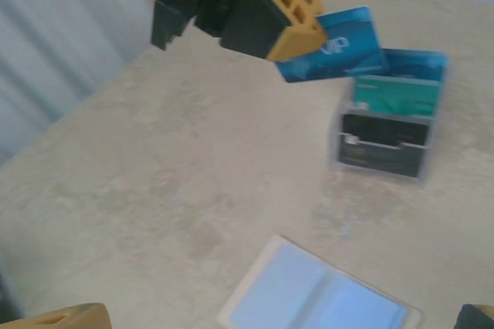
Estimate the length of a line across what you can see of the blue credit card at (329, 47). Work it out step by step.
Actual size ≈ 4.5 cm
Opposite edges: (326, 14), (333, 77)
Apparent size = √((333 − 326)² + (77 − 14)²) = 63 px
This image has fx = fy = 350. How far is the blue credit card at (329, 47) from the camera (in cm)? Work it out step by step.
Distance = focal length × actual size / apparent size = 350 × 4.5 / 63 = 25.0 cm
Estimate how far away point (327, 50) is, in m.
0.24
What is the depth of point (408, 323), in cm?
29.7
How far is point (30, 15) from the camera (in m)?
0.57
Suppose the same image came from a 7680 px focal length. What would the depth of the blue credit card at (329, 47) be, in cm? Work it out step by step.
Distance = focal length × actual size / apparent size = 7680 × 4.5 / 63 = 548.6 cm
